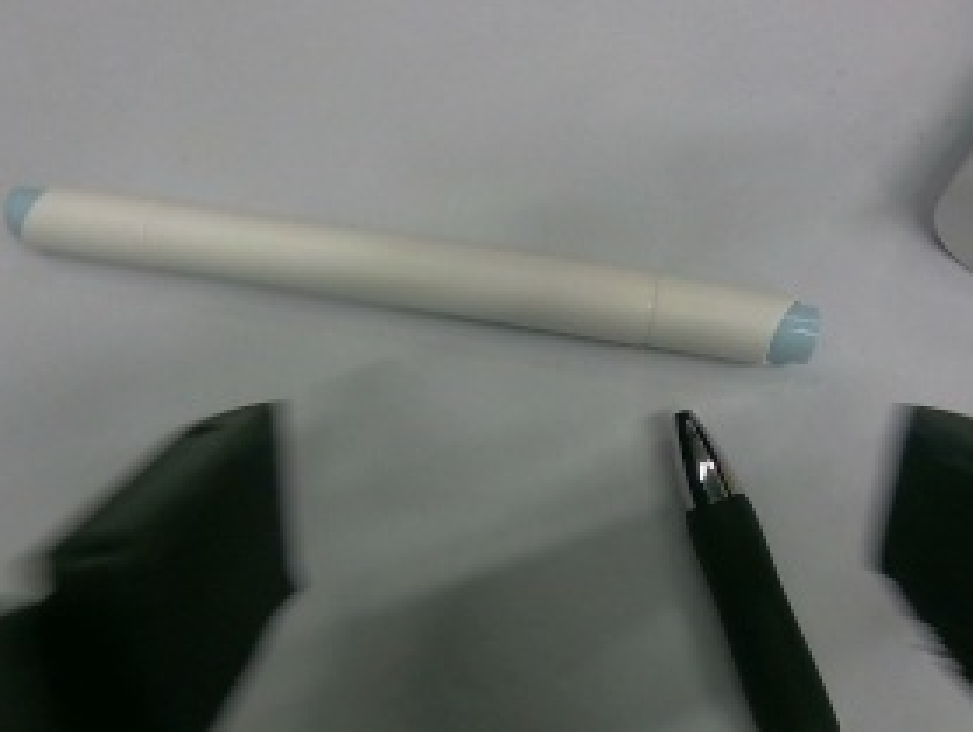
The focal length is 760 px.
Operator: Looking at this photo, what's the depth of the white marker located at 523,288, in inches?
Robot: 5.2in.
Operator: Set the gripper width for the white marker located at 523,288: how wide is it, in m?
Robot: 0.012m.
